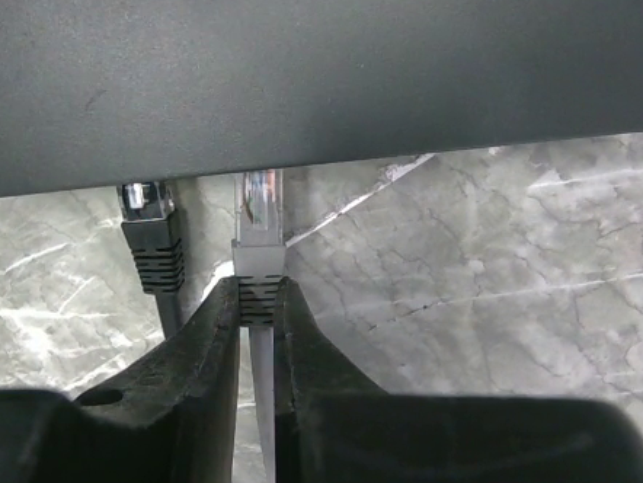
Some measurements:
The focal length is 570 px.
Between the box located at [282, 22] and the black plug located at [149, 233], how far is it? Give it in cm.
6.3 cm.

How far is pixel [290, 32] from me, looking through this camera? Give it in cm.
11.7 cm.

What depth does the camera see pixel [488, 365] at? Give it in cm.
16.9 cm.

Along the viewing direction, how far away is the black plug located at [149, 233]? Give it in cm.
14.5 cm.

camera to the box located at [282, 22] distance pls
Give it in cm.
11.7 cm.

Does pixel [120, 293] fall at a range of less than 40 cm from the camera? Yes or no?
Yes.

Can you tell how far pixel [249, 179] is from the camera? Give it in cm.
13.8 cm.

